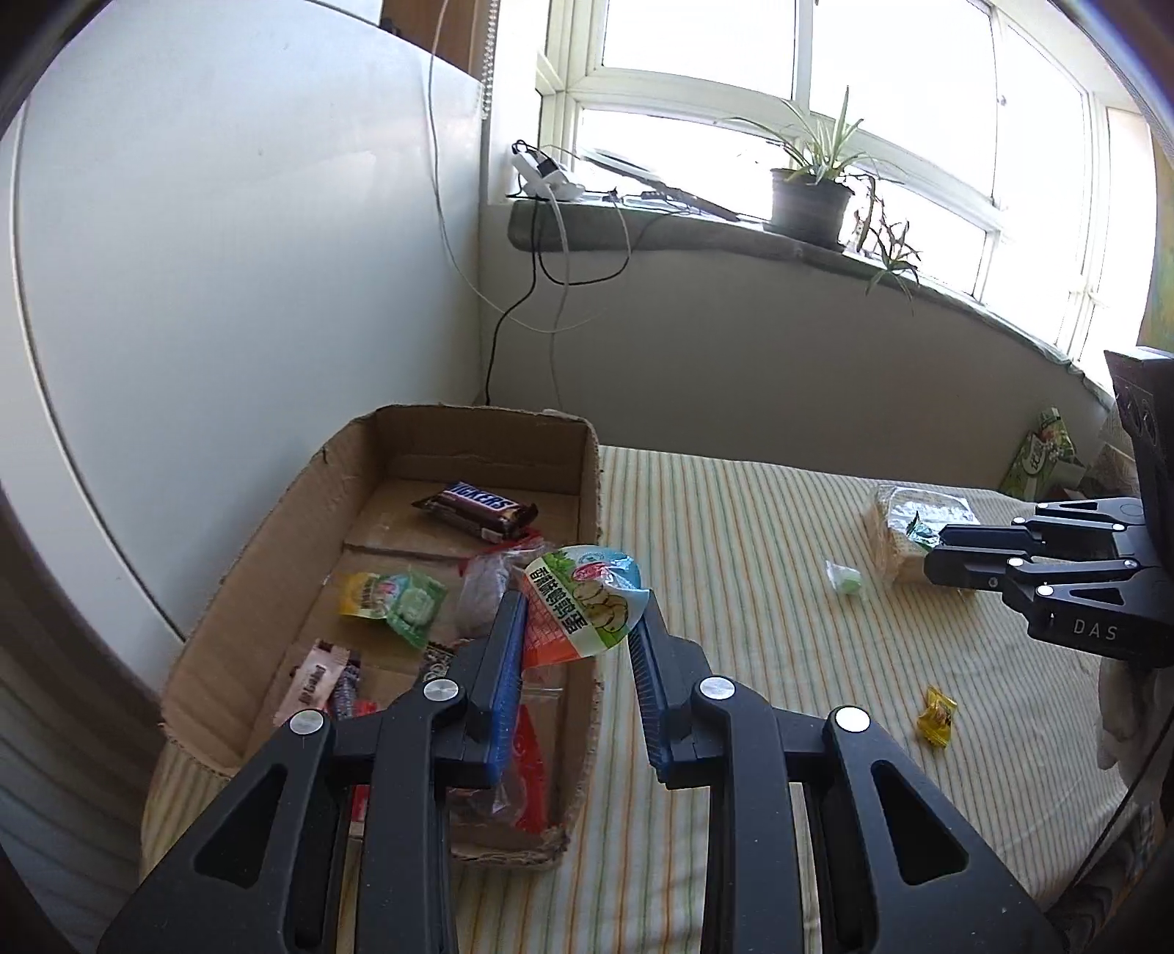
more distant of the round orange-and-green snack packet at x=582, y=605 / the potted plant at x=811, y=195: potted plant
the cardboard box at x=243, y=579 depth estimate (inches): 7
